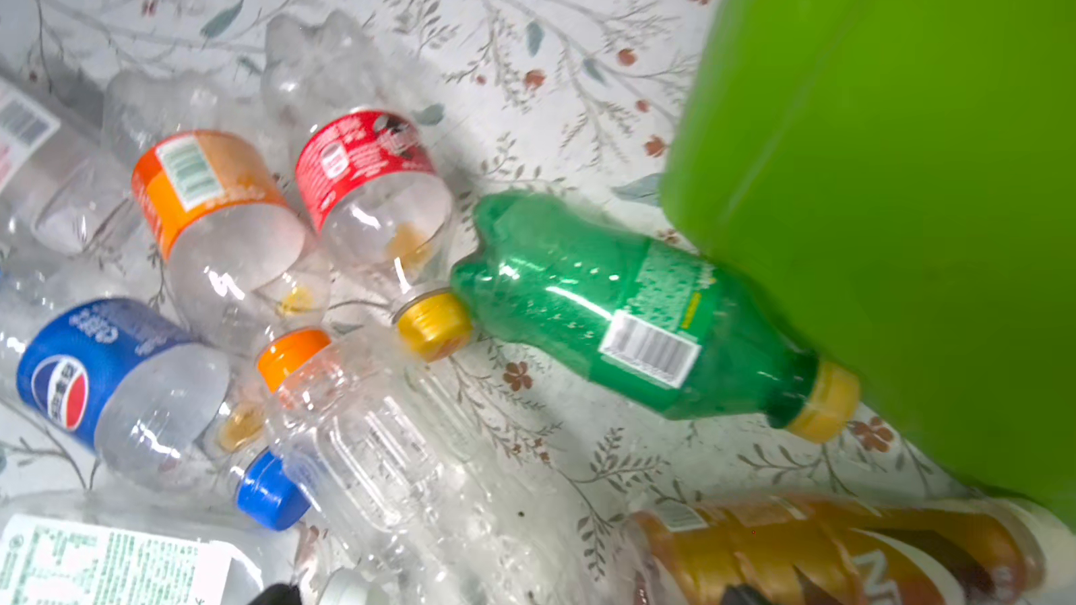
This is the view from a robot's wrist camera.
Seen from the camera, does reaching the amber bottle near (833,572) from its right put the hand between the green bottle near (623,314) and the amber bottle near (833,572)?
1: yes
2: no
2

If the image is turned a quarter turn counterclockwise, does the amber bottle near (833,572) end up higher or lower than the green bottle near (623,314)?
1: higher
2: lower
1

